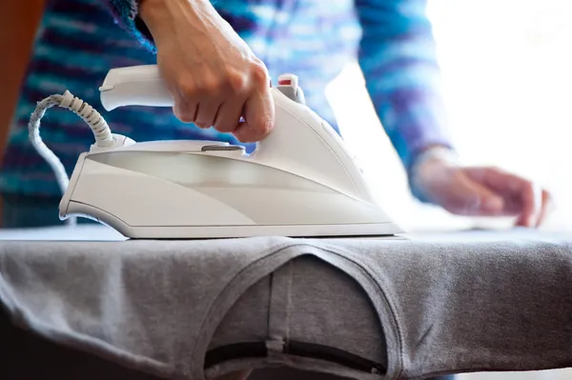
To fit around the white steam iron near (215, 173), the fingers should spread 14.2 cm.
Looking through the camera, the white steam iron near (215, 173) is about 66.7 cm away.
Tip to tip, the white steam iron near (215, 173) measures about 30.0 cm.
